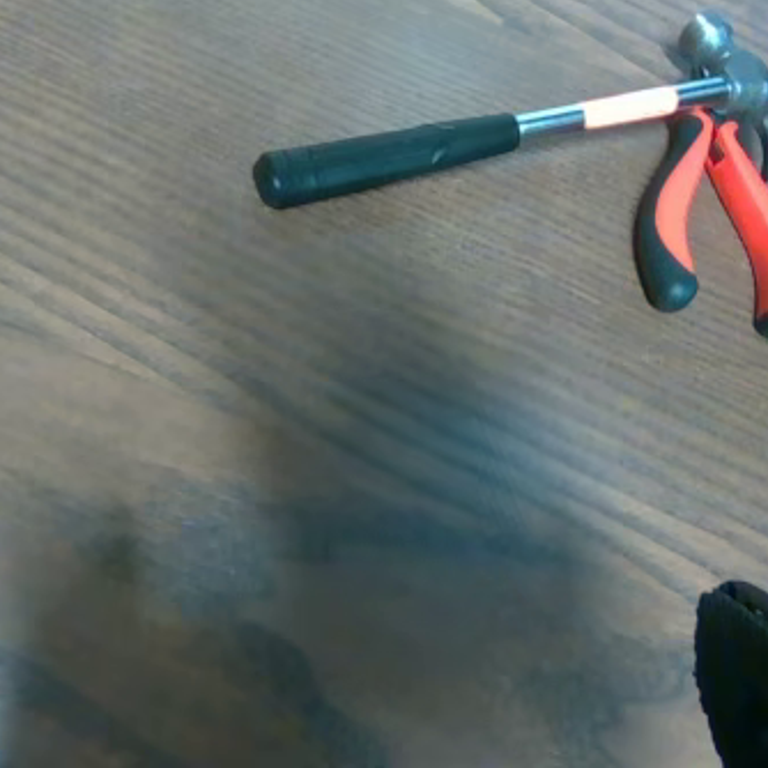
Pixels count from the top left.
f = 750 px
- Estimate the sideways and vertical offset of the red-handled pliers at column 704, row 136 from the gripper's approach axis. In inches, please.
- You'd move 4.8 in right and 1.2 in up.
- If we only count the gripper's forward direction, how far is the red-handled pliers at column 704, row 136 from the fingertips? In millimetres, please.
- 182 mm forward.
